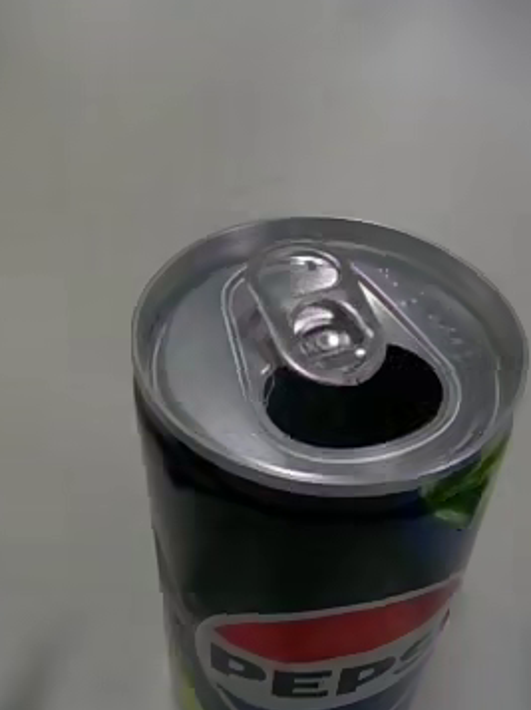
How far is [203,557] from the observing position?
0.105 m

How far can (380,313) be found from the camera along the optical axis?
108 millimetres

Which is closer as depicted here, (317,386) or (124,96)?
(317,386)

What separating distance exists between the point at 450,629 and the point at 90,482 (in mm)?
100

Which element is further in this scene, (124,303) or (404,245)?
(124,303)

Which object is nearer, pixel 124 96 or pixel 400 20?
pixel 124 96

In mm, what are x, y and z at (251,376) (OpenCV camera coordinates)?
(-2, 3, 100)

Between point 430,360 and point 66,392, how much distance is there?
0.515 ft

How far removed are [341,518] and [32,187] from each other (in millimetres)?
265

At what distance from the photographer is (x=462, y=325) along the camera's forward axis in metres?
0.107

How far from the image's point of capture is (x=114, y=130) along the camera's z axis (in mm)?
355

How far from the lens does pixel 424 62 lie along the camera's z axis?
417 mm

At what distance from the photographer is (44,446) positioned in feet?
0.726

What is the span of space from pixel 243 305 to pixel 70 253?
0.193m

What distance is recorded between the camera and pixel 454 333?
10.6 cm

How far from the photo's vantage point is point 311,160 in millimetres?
339

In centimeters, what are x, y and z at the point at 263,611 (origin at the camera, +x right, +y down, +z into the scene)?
(0.0, 3.5, 10.6)
